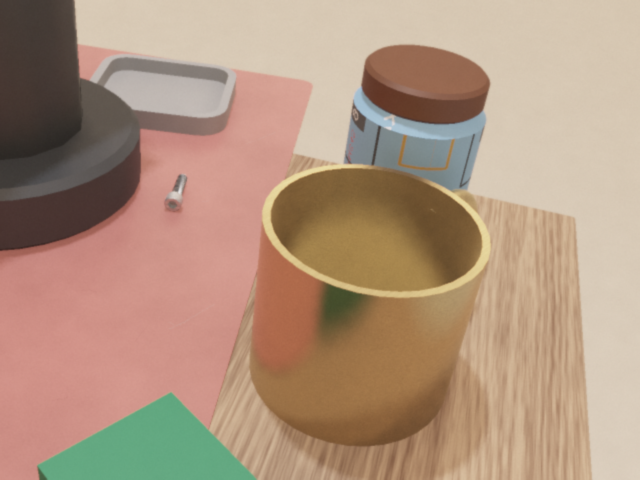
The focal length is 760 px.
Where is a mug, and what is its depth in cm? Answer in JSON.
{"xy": [354, 335], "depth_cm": 26.4}
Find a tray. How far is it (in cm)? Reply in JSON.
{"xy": [171, 92], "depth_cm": 51.8}
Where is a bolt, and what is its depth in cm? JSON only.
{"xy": [176, 194], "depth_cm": 40.7}
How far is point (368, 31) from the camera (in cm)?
322.1
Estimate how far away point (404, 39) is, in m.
3.195
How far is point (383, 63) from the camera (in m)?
0.352
